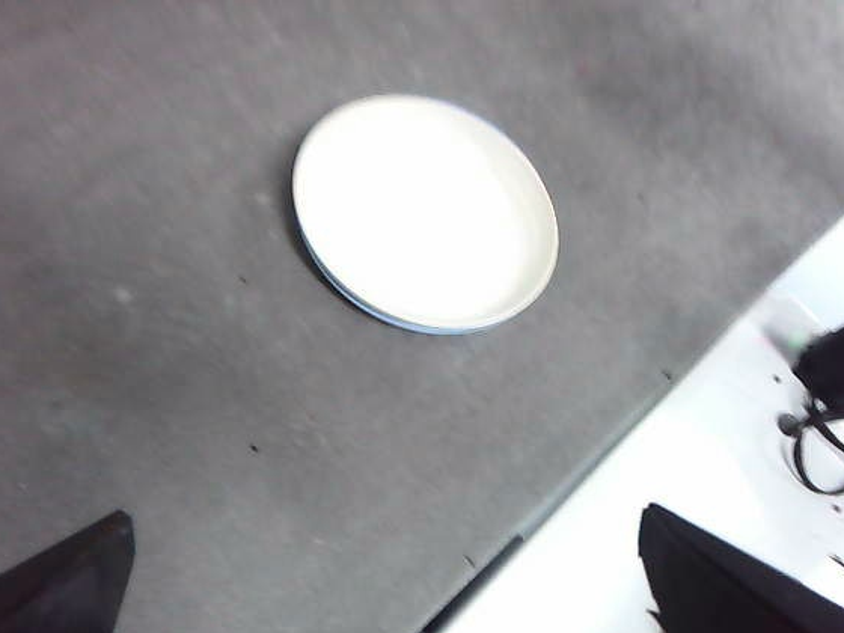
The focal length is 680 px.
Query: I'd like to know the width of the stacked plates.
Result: approximately 7.9 inches
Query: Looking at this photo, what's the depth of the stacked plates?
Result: approximately 20.8 inches
